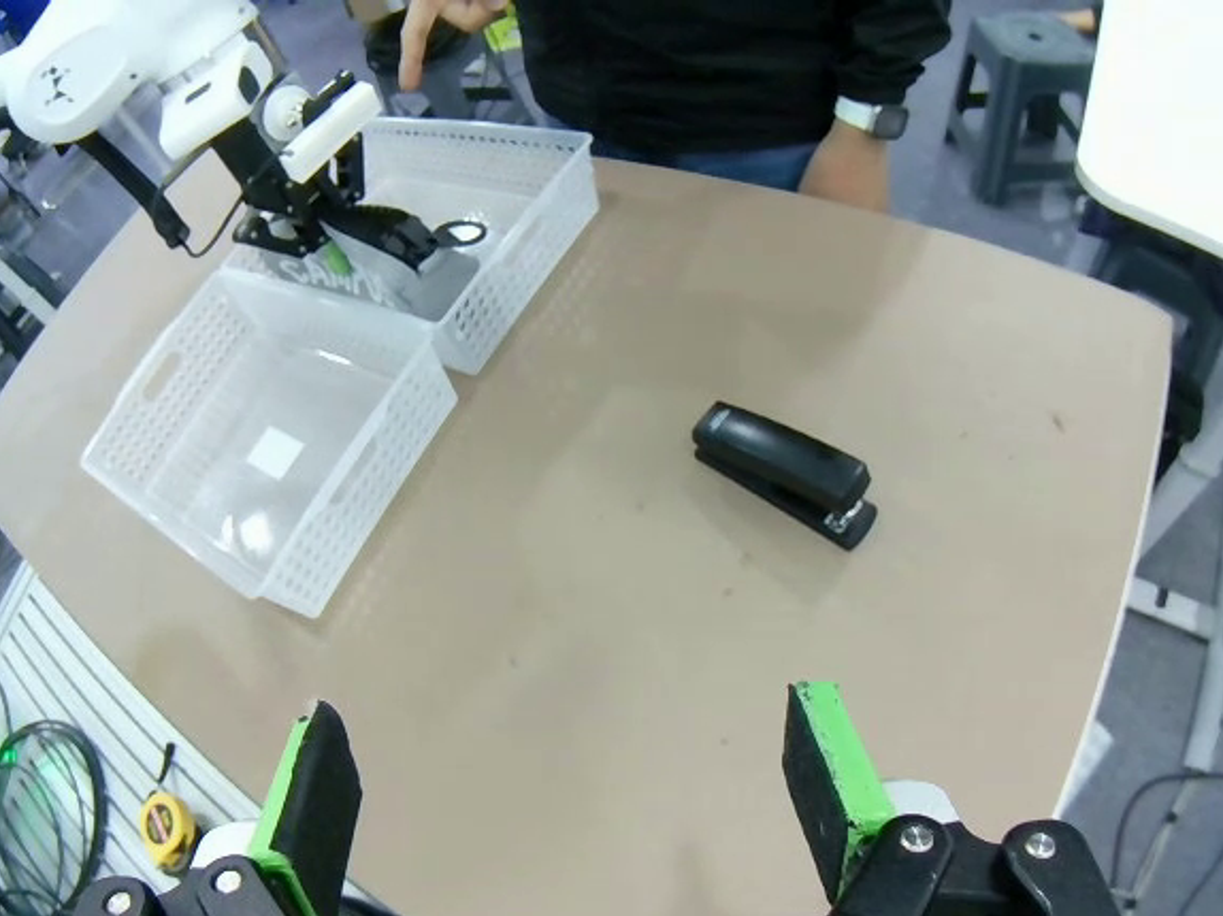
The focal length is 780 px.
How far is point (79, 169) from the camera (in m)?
2.878
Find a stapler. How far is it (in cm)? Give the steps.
Position in the image: (787, 476)
Endpoints: (704, 414), (875, 519)
Span in the image = sqrt((875 - 704)^2 + (519 - 414)^2) = 201 px
Physical span: about 11.9 cm
Depth = focal length * physical span / span in the image = 780 * 11.9 / 201 = 46.2 cm
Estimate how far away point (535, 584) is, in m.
0.480
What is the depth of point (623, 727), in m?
0.431
